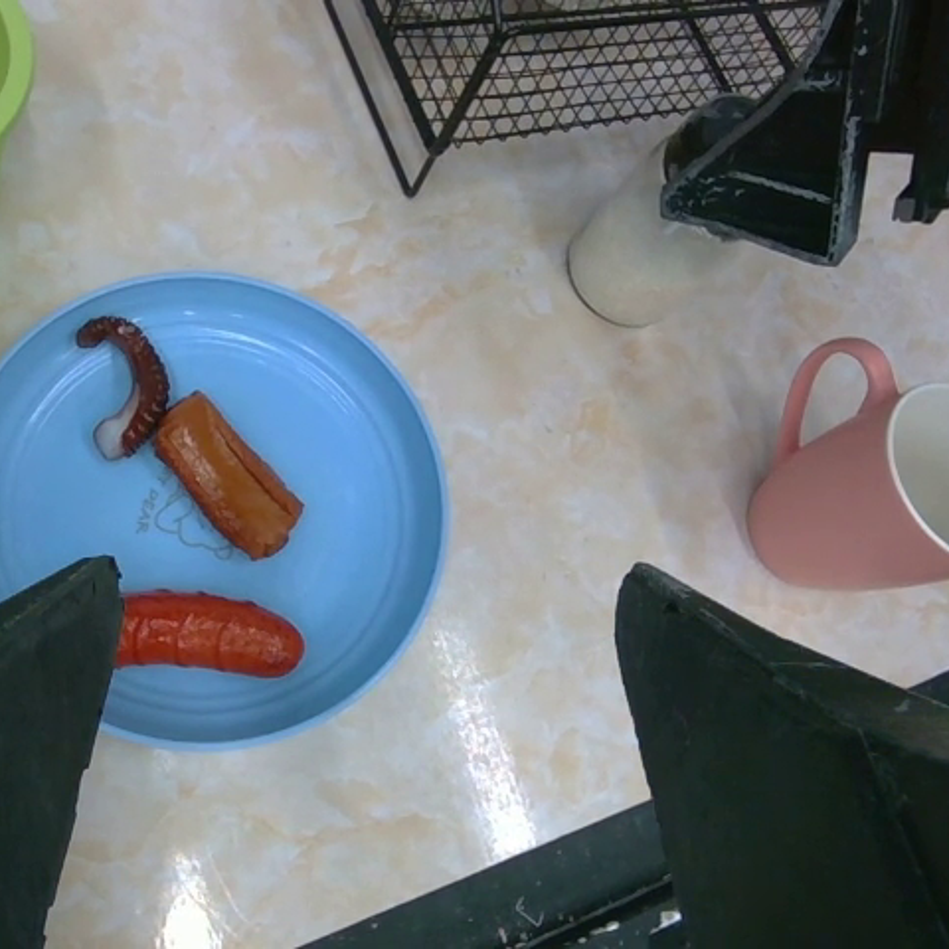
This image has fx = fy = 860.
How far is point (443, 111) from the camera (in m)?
0.470
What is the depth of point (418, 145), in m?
0.457
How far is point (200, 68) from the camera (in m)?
0.436
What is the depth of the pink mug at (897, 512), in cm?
37.1
